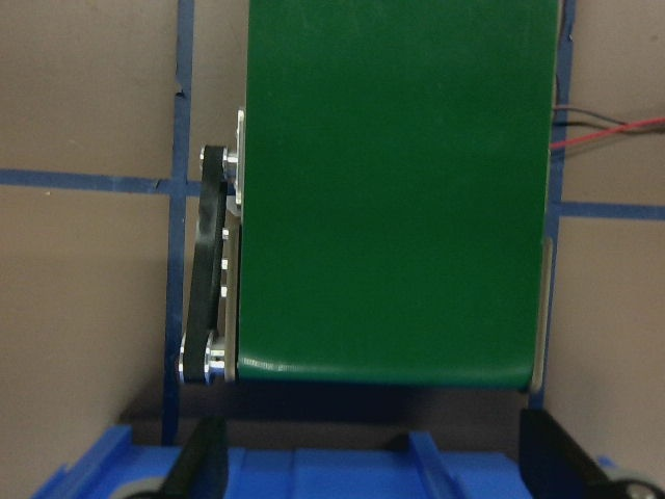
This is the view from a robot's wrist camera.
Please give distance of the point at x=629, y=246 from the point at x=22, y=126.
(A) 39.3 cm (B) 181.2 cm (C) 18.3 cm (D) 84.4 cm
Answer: (A)
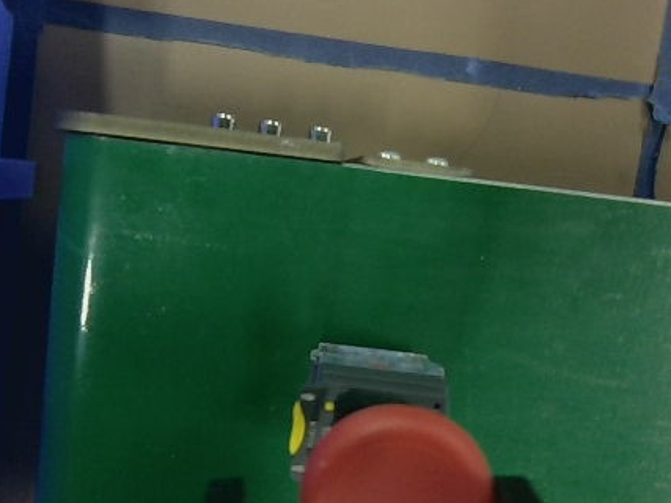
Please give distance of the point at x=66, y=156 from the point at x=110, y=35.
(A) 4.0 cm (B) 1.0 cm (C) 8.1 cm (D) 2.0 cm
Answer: (C)
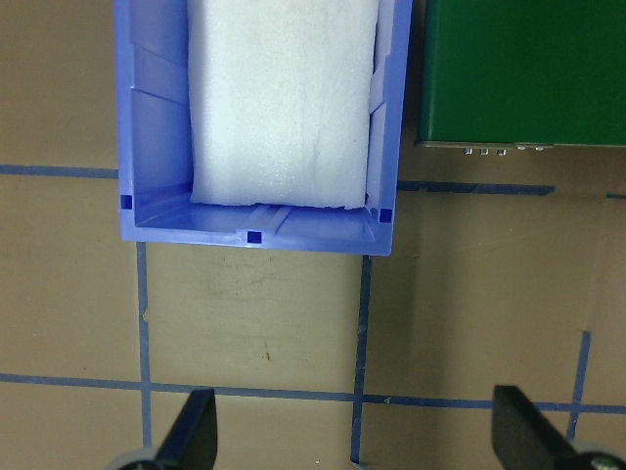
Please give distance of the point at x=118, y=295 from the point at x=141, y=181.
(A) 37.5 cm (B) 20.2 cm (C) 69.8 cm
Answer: (B)
